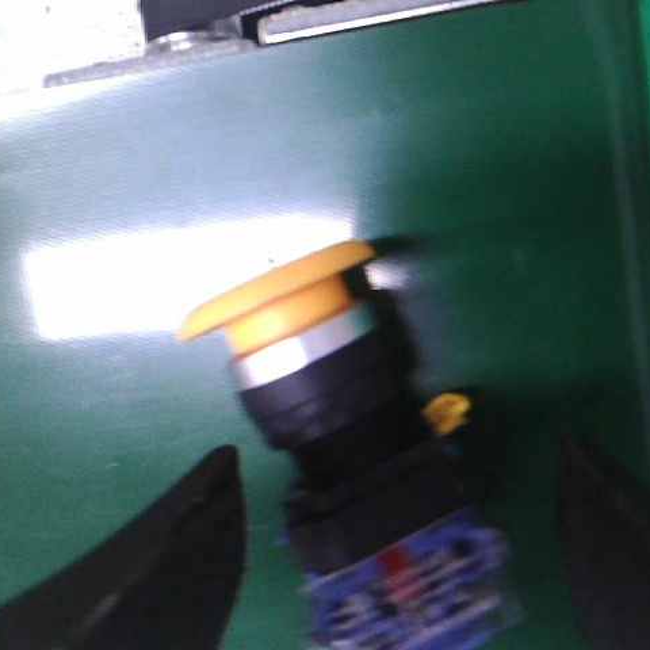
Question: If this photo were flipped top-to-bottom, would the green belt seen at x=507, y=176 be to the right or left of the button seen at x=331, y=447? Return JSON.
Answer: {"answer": "right"}

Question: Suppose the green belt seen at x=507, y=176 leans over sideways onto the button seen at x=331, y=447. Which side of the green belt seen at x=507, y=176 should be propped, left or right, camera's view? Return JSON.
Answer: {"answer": "left"}

